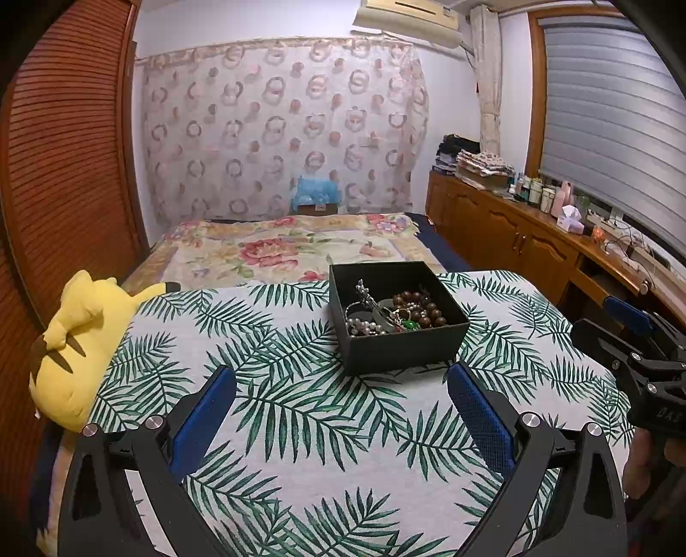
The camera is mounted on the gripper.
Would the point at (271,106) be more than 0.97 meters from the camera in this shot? Yes
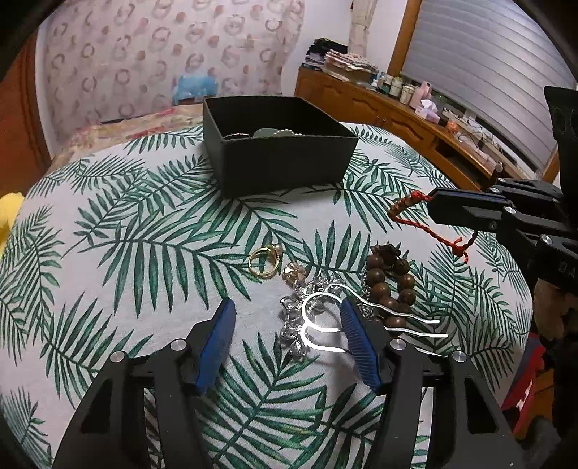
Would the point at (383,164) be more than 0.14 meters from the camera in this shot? Yes
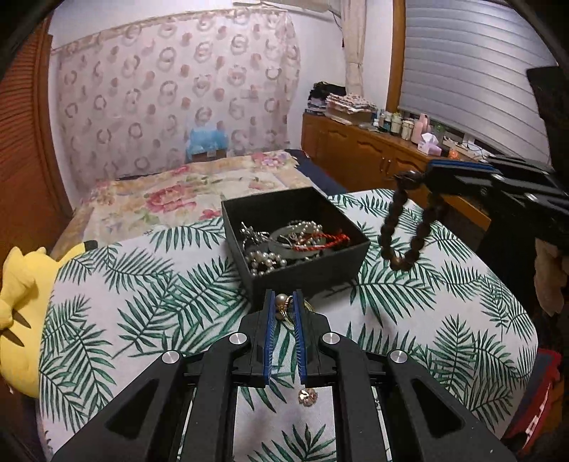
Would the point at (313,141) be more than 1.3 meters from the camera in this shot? Yes
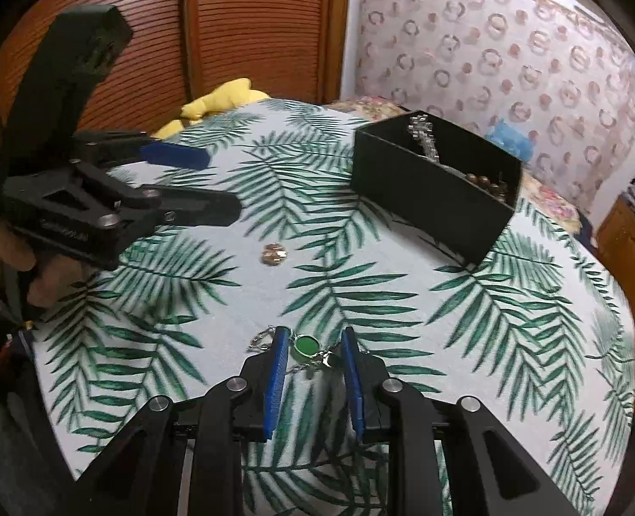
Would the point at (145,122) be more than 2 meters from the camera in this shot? No
